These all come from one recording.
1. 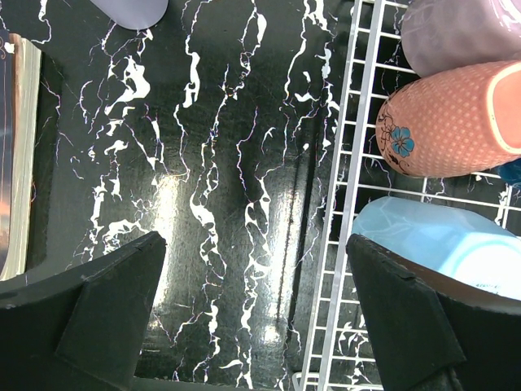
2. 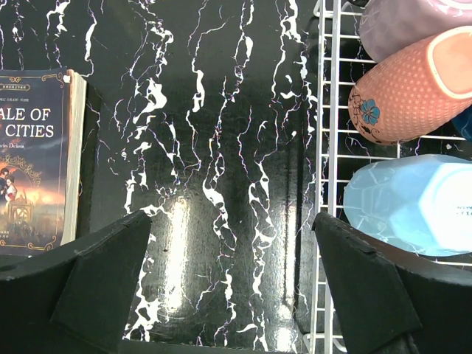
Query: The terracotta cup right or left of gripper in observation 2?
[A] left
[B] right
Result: [B] right
